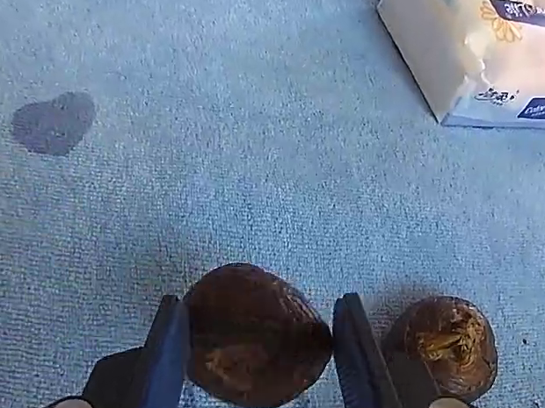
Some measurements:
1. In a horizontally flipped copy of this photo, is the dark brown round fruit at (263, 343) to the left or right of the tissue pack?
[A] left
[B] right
B
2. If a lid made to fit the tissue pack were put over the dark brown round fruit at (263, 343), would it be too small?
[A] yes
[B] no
B
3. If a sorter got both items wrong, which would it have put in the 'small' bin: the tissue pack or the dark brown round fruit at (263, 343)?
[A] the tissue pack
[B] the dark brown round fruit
A
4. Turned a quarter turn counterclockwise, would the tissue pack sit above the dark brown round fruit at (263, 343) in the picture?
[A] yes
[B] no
A
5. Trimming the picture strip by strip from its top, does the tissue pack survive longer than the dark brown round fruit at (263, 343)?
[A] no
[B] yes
A
